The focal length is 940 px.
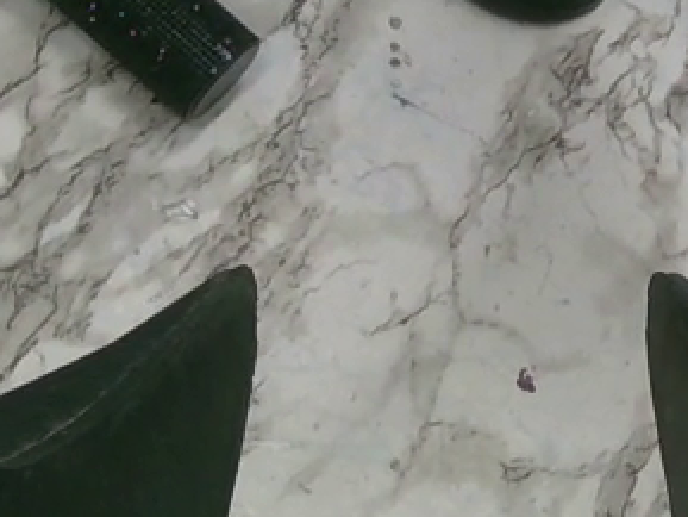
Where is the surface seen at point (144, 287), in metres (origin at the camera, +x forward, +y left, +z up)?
(0.327, 0.065, -0.009)

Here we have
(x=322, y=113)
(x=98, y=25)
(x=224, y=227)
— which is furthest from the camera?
(x=322, y=113)

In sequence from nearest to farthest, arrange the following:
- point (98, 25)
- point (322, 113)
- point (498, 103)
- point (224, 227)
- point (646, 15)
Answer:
point (98, 25) → point (224, 227) → point (322, 113) → point (498, 103) → point (646, 15)

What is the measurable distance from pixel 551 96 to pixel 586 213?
0.05 m

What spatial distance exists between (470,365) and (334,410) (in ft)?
0.18

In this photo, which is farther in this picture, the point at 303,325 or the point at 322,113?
the point at 322,113

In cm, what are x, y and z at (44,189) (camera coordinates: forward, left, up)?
(32.8, 9.8, 2.4)

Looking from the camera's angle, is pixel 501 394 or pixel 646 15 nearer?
pixel 501 394

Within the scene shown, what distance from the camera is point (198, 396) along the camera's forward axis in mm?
124

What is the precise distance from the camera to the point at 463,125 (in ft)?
1.25

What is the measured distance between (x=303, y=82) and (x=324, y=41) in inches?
0.84

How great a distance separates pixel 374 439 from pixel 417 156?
0.11 meters

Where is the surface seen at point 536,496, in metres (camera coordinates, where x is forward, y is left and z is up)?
(0.343, -0.071, -0.087)

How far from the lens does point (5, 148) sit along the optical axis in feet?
1.08

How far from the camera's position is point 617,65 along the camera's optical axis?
1.350 feet

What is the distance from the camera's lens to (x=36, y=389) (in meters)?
0.10

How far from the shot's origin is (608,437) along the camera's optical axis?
1.175 feet

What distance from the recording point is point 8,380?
1.015 ft

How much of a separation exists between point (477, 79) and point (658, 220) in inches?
3.95

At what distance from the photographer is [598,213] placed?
38.6 centimetres

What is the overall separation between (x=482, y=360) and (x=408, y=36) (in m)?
0.14

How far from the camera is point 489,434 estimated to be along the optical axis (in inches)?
13.59

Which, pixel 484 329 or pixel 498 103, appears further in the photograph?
pixel 498 103
